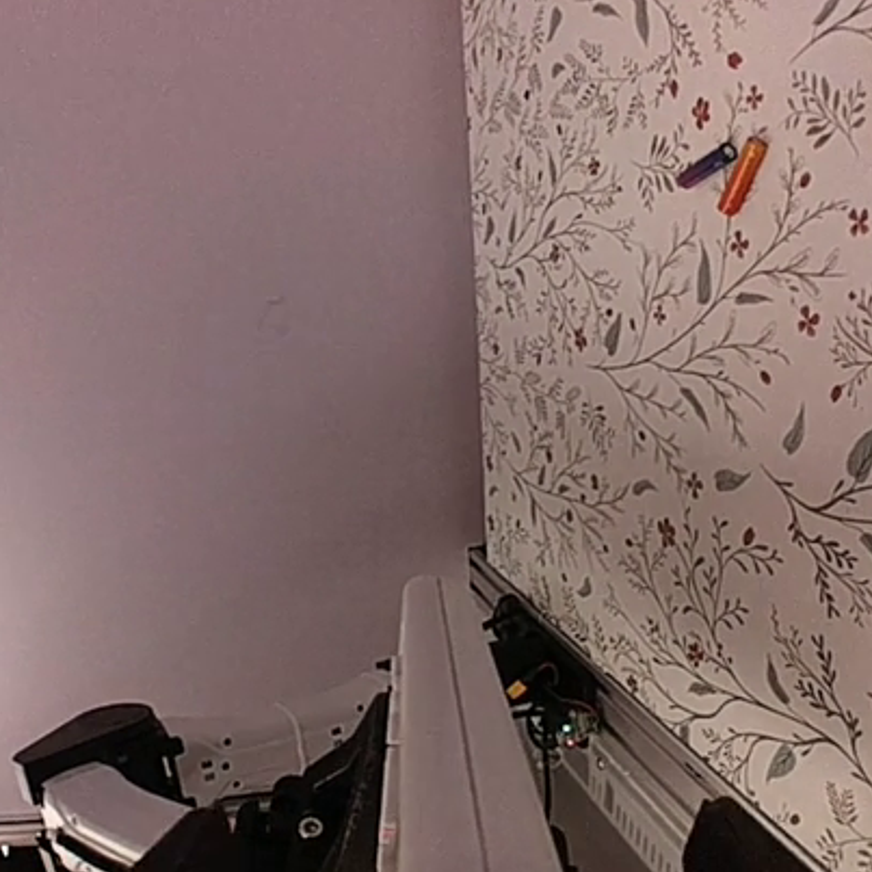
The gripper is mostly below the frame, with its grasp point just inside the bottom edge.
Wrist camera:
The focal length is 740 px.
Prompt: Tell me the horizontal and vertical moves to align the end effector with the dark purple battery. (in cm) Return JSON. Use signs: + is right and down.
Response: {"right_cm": 13.7, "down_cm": -9.0}

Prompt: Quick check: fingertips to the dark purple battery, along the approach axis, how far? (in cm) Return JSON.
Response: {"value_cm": 30.3}

